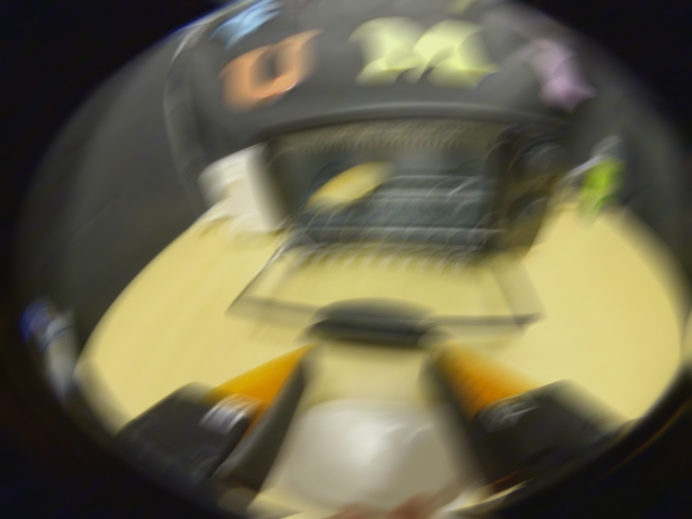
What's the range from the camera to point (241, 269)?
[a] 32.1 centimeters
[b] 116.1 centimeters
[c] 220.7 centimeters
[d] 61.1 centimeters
a
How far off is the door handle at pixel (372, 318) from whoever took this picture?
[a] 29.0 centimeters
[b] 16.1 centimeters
b
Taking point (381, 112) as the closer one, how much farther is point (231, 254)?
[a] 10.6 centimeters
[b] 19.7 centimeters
b
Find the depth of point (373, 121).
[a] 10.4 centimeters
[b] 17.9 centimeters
b
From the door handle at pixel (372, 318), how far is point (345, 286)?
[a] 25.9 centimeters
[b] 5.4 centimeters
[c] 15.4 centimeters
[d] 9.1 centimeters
d
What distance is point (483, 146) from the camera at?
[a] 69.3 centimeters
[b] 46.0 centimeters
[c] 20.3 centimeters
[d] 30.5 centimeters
c
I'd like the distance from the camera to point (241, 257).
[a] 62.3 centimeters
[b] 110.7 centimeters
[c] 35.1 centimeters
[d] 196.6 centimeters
c
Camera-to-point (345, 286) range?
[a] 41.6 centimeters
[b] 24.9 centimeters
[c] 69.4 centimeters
b
